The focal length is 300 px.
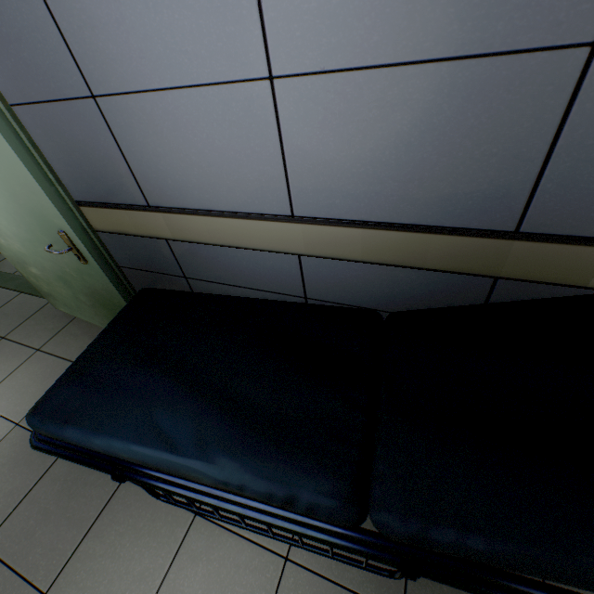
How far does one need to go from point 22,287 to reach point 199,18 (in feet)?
11.8

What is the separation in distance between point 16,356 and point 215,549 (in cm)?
236

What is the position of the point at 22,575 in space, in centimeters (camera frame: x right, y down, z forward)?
(-131, 133, 142)

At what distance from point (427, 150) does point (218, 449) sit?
113cm

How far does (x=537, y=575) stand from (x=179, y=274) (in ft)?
6.30

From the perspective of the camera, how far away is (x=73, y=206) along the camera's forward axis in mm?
1498

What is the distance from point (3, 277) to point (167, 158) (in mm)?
3509

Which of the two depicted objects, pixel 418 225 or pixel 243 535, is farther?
pixel 243 535

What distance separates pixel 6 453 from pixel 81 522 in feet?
2.64

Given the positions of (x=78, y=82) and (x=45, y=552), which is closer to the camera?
(x=78, y=82)

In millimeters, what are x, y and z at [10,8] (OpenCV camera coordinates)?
(-1053, -1059, 1092)

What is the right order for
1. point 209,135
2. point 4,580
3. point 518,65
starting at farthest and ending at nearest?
point 4,580
point 209,135
point 518,65

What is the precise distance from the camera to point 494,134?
84 cm

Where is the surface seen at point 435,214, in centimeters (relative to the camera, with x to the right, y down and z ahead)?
(49, -29, 106)

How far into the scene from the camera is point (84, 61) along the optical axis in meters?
1.13

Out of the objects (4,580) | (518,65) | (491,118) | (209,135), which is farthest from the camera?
(4,580)

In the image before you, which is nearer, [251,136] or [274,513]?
[274,513]

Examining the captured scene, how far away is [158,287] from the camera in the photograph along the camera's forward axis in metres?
2.09

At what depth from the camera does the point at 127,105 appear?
1193 mm

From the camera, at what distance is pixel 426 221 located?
108 cm

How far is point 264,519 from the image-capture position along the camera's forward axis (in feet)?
3.01

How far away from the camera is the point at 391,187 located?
1.04 metres

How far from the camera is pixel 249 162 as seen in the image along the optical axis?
1177mm
